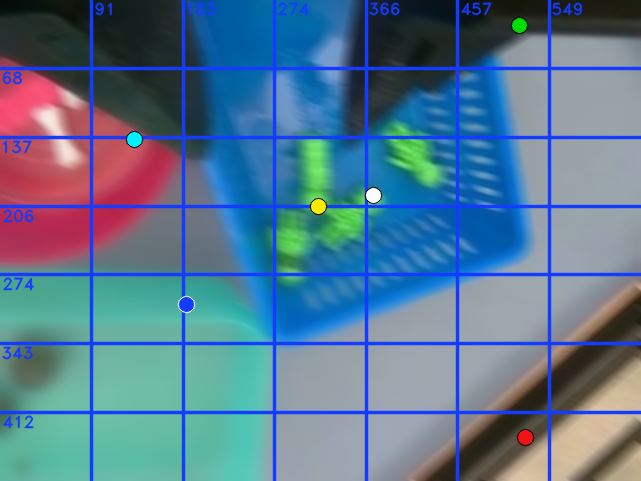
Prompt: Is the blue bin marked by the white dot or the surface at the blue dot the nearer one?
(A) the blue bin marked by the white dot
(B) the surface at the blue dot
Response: B

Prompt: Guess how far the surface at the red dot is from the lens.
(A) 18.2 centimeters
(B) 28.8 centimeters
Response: B

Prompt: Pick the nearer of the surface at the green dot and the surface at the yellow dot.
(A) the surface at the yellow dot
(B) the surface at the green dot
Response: B

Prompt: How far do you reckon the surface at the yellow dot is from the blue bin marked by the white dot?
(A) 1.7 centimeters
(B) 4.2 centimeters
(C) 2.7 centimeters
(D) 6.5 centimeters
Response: C

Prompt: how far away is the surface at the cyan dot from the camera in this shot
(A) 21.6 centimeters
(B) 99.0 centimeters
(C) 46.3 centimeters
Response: A

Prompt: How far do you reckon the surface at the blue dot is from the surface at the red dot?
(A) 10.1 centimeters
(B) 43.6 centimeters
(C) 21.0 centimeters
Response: C

